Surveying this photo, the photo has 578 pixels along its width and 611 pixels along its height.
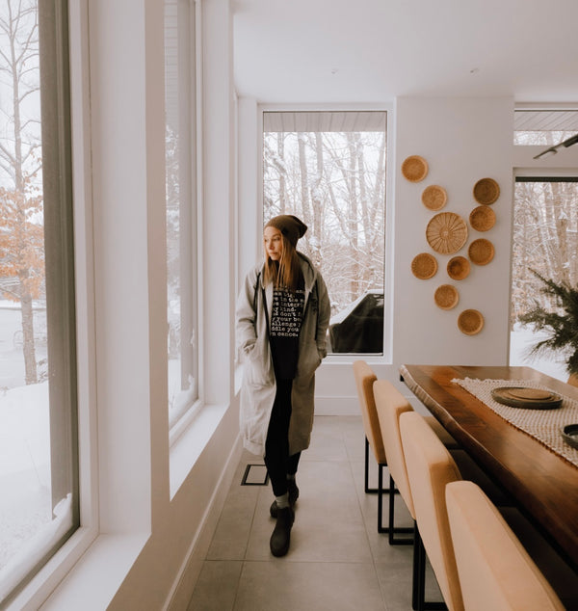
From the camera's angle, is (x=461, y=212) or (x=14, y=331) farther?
(x=461, y=212)

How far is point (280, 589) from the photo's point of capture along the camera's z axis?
188cm

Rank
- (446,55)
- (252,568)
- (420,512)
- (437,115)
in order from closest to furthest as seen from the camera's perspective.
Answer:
1. (420,512)
2. (252,568)
3. (446,55)
4. (437,115)

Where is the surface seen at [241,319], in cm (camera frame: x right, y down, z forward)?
(-23, 7, 220)

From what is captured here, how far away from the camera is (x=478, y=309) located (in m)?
4.20

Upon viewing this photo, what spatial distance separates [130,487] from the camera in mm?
1375

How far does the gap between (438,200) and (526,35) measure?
4.63 feet

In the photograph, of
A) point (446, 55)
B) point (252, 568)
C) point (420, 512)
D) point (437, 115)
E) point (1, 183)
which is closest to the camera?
point (1, 183)

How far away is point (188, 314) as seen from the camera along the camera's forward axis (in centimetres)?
251

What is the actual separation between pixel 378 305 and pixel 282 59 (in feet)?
7.61

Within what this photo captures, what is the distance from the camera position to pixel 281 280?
7.20 feet

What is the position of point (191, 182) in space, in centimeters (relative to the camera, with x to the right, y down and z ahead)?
(-56, -70, 260)

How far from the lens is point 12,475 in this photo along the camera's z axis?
1007mm

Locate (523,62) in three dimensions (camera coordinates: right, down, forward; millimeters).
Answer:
(1765, -1830, 3430)

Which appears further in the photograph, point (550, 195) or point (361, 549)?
point (550, 195)

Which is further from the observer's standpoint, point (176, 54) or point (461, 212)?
point (461, 212)

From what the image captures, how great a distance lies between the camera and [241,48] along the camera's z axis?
326cm

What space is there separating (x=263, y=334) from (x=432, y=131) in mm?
2968

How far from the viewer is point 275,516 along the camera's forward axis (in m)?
2.43

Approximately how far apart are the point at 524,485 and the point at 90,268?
4.44 ft

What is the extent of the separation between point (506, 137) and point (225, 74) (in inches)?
107

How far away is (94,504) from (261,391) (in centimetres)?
93

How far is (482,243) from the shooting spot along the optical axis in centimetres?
413
